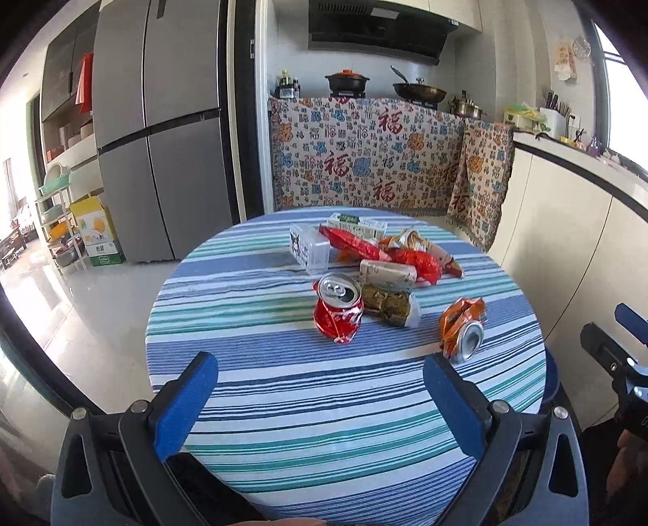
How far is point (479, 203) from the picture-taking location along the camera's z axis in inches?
38.83

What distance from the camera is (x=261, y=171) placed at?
3.403ft

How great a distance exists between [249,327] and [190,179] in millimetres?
1046

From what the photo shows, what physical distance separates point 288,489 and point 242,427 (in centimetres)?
7.9

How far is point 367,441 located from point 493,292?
1.184ft

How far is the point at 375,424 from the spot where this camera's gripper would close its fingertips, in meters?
0.147

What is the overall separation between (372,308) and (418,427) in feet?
0.563

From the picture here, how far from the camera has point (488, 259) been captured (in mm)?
479

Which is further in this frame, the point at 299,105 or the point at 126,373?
the point at 299,105

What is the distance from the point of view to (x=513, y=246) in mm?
833

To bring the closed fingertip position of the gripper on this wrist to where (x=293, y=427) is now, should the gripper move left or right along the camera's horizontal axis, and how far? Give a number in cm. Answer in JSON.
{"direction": "left", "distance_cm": 2.5}

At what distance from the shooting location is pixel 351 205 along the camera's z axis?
3.984 feet

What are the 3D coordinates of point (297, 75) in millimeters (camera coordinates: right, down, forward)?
(-145, -1327, 1219)

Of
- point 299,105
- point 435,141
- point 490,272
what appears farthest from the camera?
point 435,141

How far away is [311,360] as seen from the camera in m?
0.278

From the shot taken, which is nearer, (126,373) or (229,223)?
(126,373)

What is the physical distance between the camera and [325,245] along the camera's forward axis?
0.389 metres

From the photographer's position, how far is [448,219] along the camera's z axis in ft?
3.871

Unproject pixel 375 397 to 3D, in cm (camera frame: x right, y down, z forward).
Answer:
(5.9, 12.5, 23.7)

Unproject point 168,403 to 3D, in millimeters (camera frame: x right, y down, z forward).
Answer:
(-54, 45, 69)

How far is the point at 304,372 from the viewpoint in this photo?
0.867 ft

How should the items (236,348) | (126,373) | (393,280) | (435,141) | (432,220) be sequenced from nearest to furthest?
(236,348) < (393,280) < (126,373) < (435,141) < (432,220)

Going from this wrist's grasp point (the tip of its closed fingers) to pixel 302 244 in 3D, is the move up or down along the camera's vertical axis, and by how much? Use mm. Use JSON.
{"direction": "up", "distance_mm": 90}

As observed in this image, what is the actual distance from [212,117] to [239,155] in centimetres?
23.1

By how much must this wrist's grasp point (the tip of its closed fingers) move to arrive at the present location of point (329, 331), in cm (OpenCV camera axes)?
(1.2, 2.9, 16.4)

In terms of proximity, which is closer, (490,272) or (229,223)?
(490,272)

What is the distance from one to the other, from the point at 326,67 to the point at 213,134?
94.8 cm
